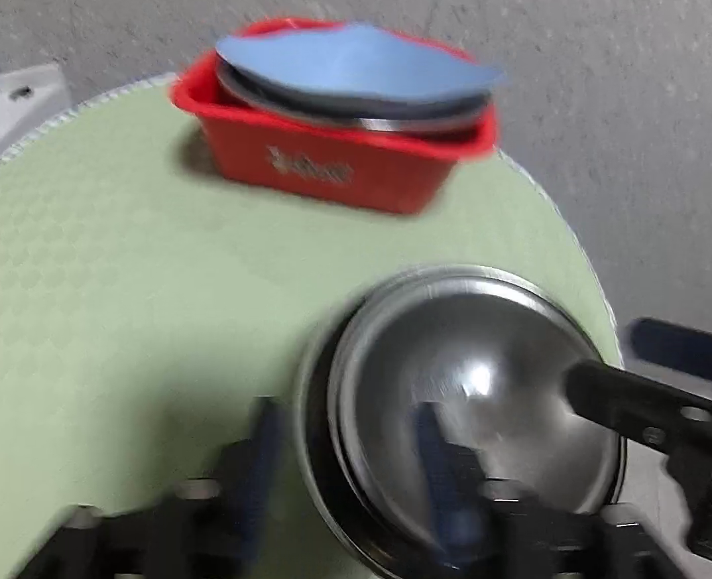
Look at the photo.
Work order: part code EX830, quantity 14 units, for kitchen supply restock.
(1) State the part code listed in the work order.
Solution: EX830
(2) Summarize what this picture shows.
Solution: A round, pale green surface holds shiny metal dishes and a red container with a blue item in it, with black gripper parts visible at the edges.
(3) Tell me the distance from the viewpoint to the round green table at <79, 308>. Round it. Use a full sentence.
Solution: From the lens, the round green table at <79, 308> is about 28 cm away.
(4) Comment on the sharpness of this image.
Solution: The image is noticeably blurry, with smearing that looks like motion blur.
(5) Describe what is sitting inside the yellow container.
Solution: The container is actually red, and it holds a light blue item on top of a dark, metal-rimmed round one.
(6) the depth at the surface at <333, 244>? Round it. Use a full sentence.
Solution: From the lens, the surface at <333, 244> is about 36 cm away.
